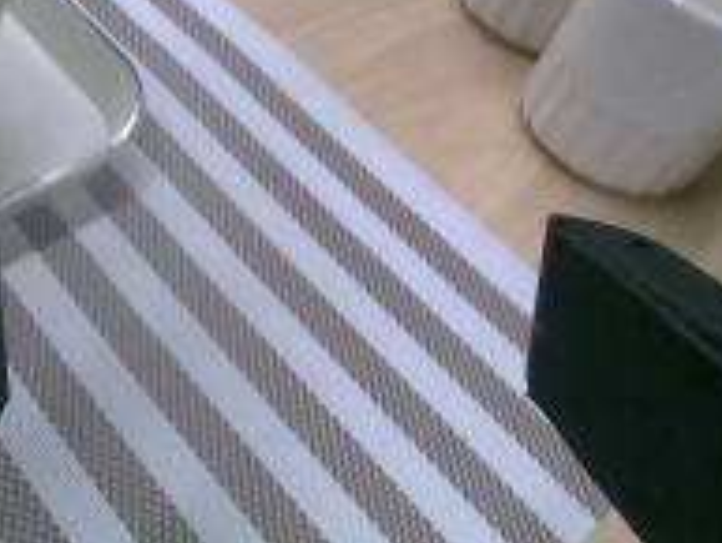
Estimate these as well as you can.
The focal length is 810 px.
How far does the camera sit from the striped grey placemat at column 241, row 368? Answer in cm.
~20.1 centimeters

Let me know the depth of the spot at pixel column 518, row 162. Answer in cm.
~28.0 centimeters

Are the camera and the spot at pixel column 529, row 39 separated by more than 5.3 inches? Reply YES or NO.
YES

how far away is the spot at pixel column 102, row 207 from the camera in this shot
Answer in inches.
~8.5 inches

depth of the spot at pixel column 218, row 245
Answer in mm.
~221 millimeters

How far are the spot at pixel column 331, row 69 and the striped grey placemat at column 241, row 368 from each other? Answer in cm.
~12.4 centimeters

